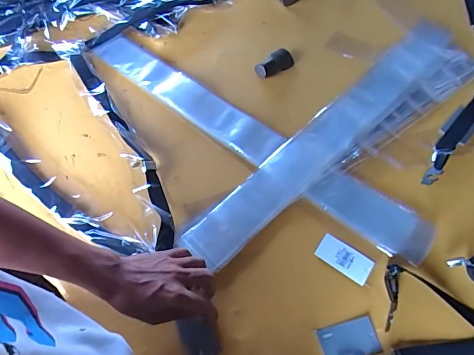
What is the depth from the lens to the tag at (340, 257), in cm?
55.0
